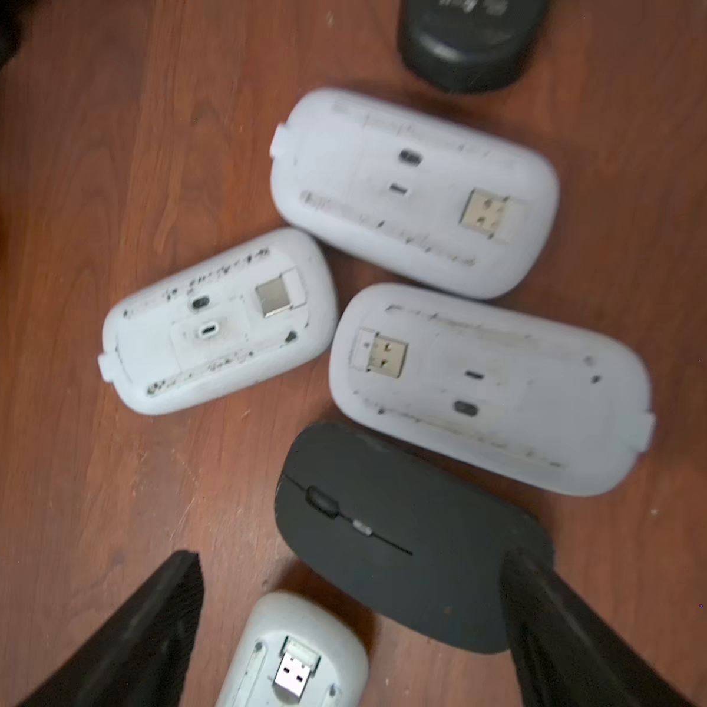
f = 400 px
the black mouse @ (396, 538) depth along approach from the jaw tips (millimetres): 49
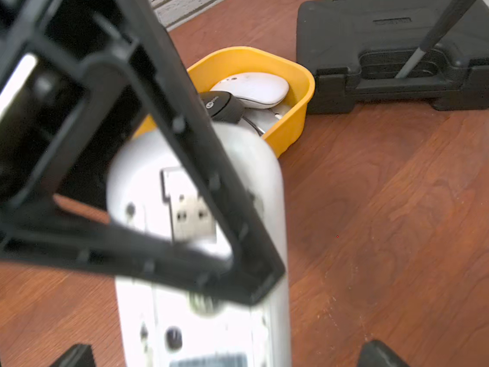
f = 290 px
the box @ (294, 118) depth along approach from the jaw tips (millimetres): 256
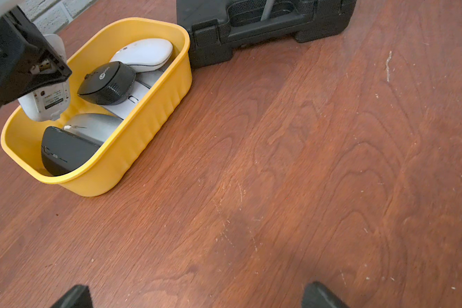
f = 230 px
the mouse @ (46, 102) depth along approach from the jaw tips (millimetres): 176
